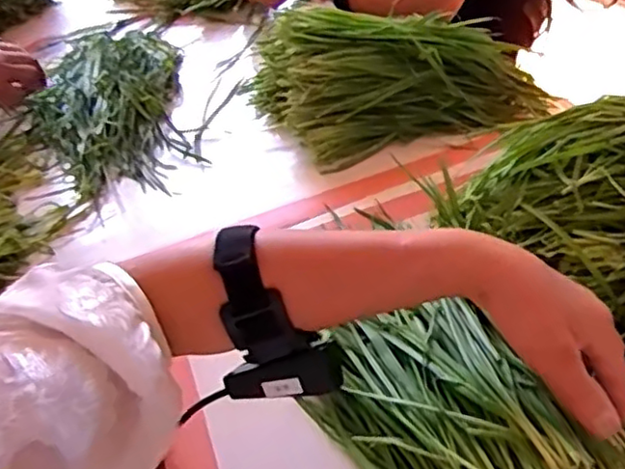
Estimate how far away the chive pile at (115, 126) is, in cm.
85.4
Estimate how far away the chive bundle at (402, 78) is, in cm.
79.2
